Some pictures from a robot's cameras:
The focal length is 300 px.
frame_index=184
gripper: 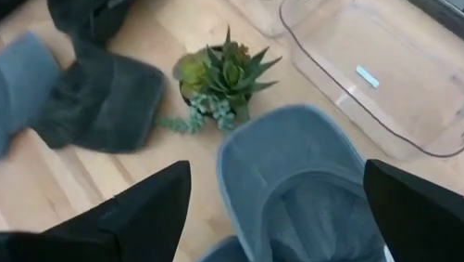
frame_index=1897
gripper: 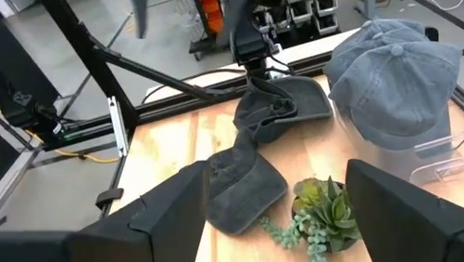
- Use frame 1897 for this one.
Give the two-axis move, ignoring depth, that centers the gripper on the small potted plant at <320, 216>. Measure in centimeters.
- 8.4 cm right / 19.6 cm down
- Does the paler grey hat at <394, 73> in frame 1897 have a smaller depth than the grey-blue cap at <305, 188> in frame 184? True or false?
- false
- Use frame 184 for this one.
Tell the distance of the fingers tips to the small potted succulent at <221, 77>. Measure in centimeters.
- 25.9 cm
